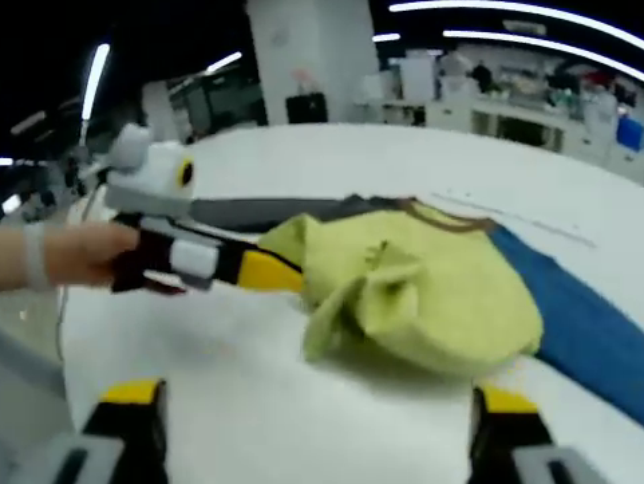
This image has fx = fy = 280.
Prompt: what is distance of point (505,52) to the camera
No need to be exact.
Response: Roughly 3.9 m

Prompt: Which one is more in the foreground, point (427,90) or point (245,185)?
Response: Point (245,185)

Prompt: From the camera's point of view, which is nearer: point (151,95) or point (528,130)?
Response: Point (528,130)

